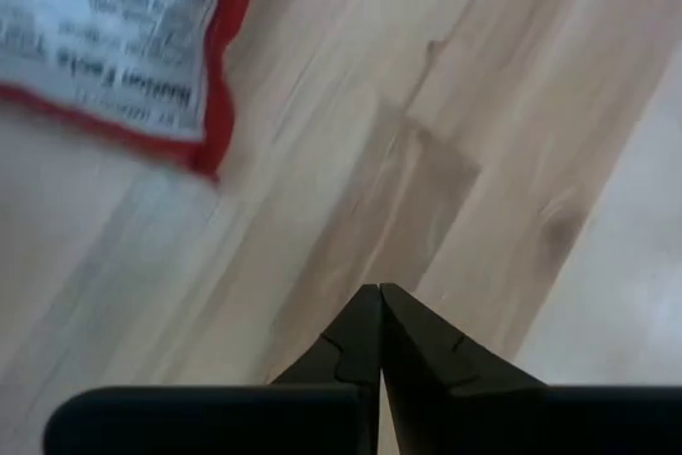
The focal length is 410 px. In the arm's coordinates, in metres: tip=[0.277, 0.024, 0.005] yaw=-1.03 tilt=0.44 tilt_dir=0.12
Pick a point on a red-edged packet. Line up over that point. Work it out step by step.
Red-edged packet: pixel (104, 63)
Where the gripper would land: (367, 296)
Error right in the image ≈ -0.063 m
Error up in the image ≈ 0.051 m
Image right, in the arm's axes = (cos(yaw), sin(yaw)) = (cos(-1.03), sin(-1.03)) = (0.515, -0.857)
Image up, in the arm's axes = (-sin(yaw), cos(yaw)) = (0.857, 0.515)
Move = error right × image right + error up × image up = -0.063 × (0.515, -0.857) + 0.051 × (0.857, 0.515) = (0.011, 0.080) m
Target = tip + move = (0.277, 0.024) + (0.011, 0.080) = (0.288, 0.104) m
Length of the move = √(0.011² + 0.080²) = 0.081 m
Already lined up (within 0.02 m)? 0.081 ≥ 0.02, so no
